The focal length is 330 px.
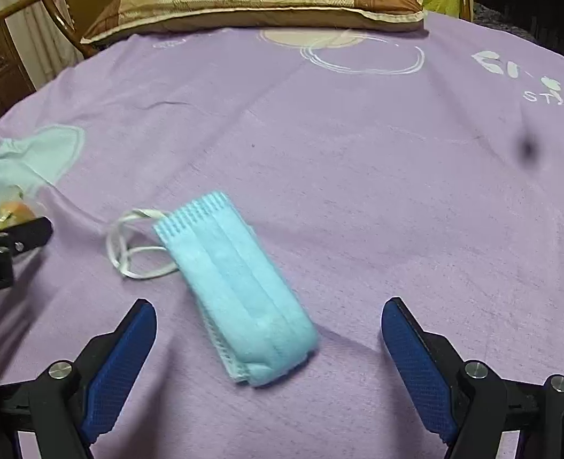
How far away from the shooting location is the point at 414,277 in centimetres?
14.7

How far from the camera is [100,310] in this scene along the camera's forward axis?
143mm

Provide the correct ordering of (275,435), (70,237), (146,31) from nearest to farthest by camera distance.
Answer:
(275,435)
(70,237)
(146,31)

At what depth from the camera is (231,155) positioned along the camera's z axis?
0.215m

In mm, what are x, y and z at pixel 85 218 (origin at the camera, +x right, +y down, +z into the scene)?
(-124, -6, 183)

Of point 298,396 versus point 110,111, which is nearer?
point 298,396

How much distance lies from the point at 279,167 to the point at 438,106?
157 millimetres

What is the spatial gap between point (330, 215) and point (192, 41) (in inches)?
14.98

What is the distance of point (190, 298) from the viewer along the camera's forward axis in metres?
0.146

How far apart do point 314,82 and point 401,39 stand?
0.644ft

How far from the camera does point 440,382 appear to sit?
0.071m

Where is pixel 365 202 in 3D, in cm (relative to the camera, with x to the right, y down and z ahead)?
(4.7, -1.5, 18.0)

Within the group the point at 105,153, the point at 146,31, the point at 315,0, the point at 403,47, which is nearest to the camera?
the point at 105,153

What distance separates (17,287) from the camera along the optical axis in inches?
6.03

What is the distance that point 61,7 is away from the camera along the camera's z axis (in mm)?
1179

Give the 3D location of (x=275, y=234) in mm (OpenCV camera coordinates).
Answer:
(-4, 3, 170)

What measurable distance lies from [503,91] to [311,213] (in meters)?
0.273

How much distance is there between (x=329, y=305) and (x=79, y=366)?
0.337ft

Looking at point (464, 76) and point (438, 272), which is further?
point (464, 76)

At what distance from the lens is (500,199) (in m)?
0.174

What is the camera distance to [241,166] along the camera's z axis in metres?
0.207

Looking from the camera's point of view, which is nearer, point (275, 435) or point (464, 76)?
point (275, 435)

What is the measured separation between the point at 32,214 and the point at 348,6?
45.0cm
